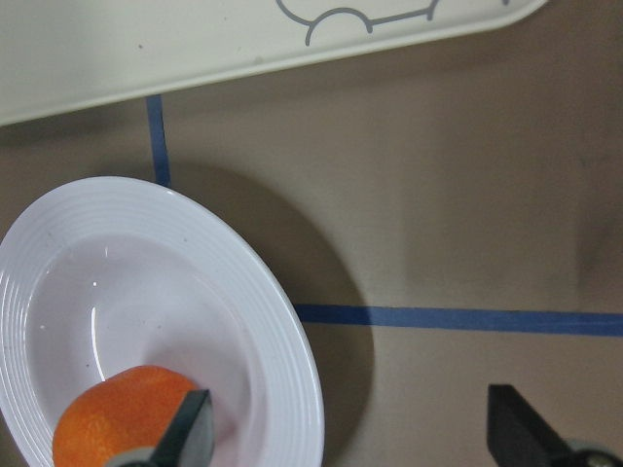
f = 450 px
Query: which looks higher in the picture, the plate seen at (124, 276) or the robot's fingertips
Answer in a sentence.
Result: The plate seen at (124, 276) is higher in the picture.
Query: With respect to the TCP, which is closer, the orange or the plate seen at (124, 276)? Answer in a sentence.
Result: Of the orange and the plate seen at (124, 276), the one the claw is nearest to is the orange.
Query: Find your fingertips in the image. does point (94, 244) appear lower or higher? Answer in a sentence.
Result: In the image, point (94, 244) appears higher than the fingertips.
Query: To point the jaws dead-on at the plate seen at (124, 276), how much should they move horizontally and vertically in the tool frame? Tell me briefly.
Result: Go 4.8 inches to the left and 0.8 inches up.
